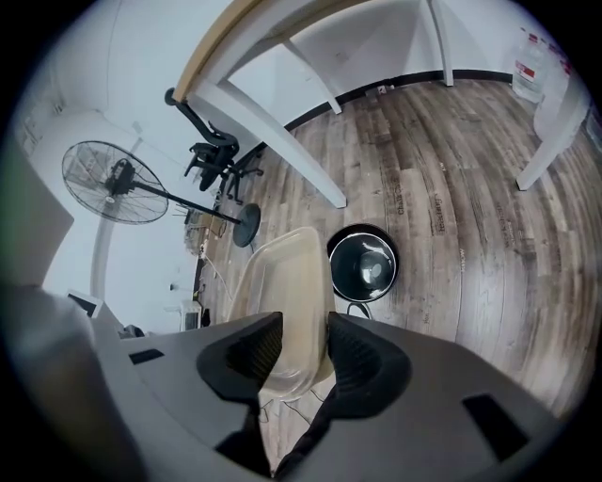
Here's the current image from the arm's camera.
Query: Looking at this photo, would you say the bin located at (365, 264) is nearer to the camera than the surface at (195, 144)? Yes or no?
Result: yes
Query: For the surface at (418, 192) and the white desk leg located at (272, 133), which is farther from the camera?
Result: the surface at (418, 192)
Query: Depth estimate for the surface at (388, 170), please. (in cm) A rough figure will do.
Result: ~66 cm
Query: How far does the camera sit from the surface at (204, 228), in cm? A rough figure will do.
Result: ~189 cm
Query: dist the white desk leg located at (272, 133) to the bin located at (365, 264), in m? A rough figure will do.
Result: ~0.61 m
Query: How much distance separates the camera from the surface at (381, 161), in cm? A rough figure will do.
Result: ~70 cm
